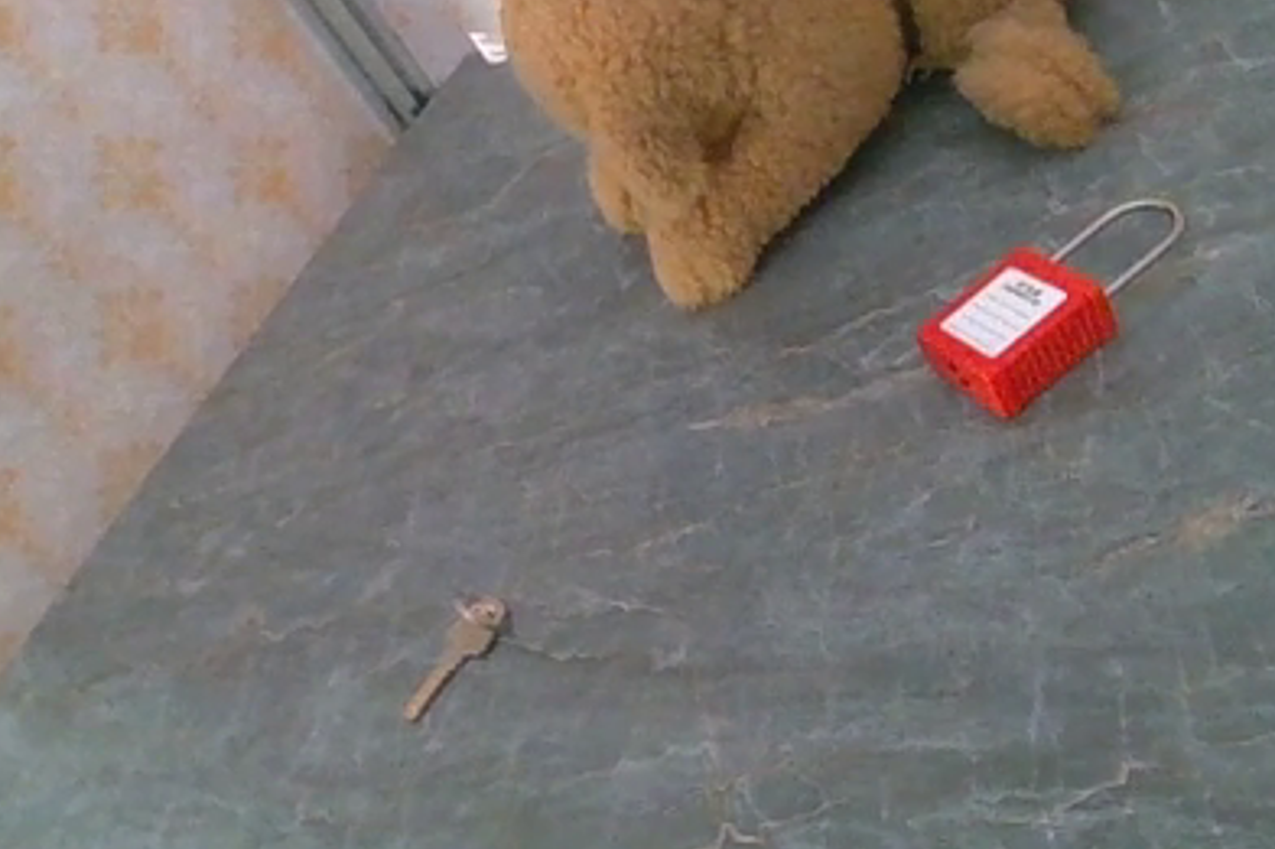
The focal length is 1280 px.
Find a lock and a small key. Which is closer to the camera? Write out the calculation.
Lock: pixel (1029, 320), depth ≈ 38.7 cm
Small key: pixel (479, 616), depth ≈ 46.1 cm
Depths: 38.7 < 46.1
Answer: lock
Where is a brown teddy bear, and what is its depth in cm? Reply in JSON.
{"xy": [720, 30], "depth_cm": 45.6}
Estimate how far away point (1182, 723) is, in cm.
30.2
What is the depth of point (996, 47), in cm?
46.3
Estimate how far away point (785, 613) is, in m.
0.391
